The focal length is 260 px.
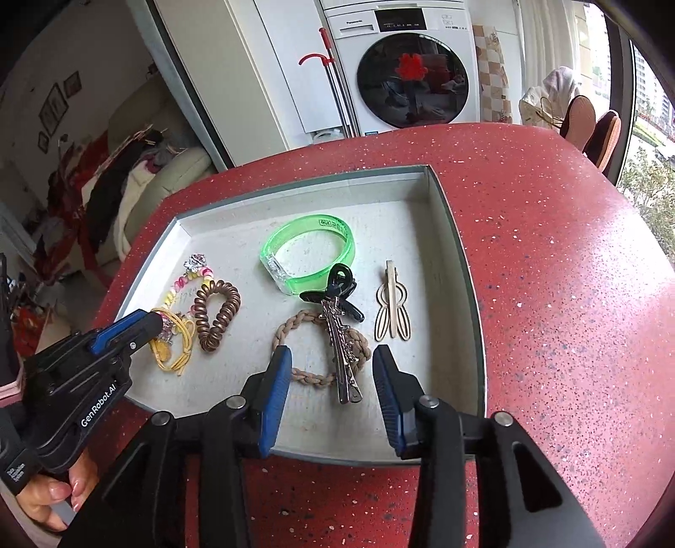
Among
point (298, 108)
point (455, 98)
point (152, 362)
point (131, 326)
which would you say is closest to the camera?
point (131, 326)

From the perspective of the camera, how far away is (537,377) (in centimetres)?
10.9

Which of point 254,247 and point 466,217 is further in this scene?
point 254,247

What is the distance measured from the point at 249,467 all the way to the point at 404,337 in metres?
0.12

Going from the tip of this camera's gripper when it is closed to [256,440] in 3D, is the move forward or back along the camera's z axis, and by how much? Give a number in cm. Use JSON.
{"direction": "back", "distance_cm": 6.2}

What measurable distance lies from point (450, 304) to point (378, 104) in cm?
114.2

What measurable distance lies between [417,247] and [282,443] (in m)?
0.16

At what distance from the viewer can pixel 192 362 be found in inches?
6.93

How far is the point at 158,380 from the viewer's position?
0.17 metres

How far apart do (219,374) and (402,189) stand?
8.26 inches

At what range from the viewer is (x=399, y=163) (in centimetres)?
26.9

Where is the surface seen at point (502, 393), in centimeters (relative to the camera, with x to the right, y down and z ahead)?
(9.6, 5.9, 11.3)

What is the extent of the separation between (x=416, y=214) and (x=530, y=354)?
14.3cm

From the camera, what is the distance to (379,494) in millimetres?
101

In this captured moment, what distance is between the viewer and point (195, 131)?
2.767ft

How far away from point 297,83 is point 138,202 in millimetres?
856

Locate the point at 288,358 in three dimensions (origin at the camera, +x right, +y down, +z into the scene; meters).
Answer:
(-0.019, 0.032, 0.116)

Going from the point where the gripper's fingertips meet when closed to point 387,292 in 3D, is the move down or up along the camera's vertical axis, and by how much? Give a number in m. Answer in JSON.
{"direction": "up", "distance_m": 0.033}

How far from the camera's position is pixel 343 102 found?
2.615 ft

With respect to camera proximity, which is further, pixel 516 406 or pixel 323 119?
pixel 323 119

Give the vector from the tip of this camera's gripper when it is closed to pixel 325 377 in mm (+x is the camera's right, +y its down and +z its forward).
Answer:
(-4, 14, 11)

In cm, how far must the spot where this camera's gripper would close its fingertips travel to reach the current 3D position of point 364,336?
3.3

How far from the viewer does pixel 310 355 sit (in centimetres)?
15.6

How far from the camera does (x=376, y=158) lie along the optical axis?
0.945 feet

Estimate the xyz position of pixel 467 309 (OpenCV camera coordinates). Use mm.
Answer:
(70, 11, 120)

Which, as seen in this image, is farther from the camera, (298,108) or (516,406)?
(298,108)

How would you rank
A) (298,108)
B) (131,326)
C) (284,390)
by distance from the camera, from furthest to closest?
(298,108)
(131,326)
(284,390)
